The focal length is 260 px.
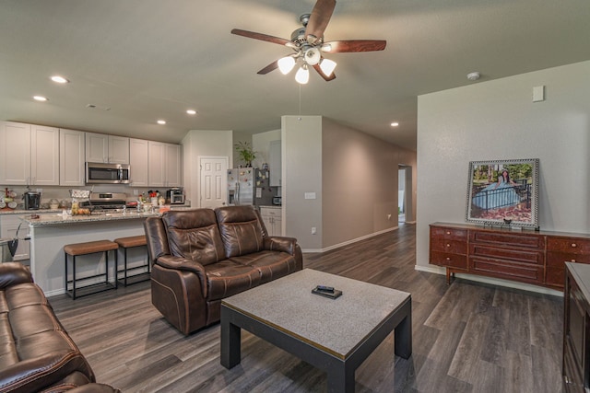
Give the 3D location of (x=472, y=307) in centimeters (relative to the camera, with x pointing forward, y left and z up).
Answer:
(274, -184, -116)

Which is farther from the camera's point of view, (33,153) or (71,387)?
(33,153)

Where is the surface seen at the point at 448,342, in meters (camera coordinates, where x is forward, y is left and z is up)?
(2.11, -1.23, -1.17)

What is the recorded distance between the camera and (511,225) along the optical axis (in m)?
3.18

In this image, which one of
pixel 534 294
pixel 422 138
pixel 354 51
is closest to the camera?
pixel 354 51

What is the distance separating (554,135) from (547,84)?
62 centimetres

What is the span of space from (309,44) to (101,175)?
5.53 m

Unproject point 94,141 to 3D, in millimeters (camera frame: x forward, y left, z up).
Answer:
(5621, 4269, 1178)

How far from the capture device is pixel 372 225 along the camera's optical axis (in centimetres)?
674

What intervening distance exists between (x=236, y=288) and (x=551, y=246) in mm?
3259

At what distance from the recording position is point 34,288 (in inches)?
72.3

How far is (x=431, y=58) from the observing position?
2820mm

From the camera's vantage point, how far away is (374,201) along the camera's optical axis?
22.5 feet

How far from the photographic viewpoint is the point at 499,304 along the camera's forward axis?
282 centimetres

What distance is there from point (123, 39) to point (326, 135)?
11.5 ft

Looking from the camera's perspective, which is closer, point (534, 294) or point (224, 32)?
point (224, 32)

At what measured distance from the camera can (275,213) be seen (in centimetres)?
531

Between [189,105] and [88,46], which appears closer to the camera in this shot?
[88,46]

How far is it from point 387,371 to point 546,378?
3.28 ft

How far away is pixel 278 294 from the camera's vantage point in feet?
6.30

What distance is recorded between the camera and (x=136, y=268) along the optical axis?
3.68m

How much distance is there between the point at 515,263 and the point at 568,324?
5.58 ft

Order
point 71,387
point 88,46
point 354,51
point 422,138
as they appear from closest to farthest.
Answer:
point 71,387 < point 354,51 < point 88,46 < point 422,138
